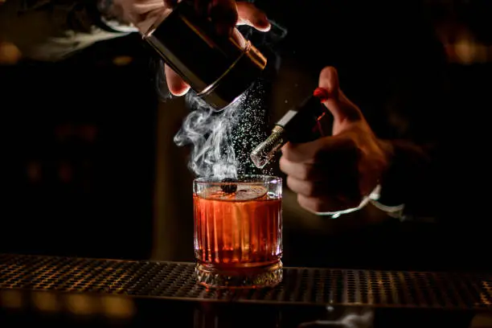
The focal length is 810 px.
Query: which is deeper the red-orange cocktail @ x=238, y=231 or the surface at x=81, y=211
Answer in a sentence.
Result: That's the surface at x=81, y=211.
Query: What's the camera's distance to the faceted glass base @ x=239, y=276? Tell me briefly.
Result: Estimated at 72.9 centimeters.
Query: Who's closer to the camera, the glass rim @ x=239, y=179 or the surface at x=169, y=227? Answer in a sentence.
Result: I'd say the glass rim @ x=239, y=179.
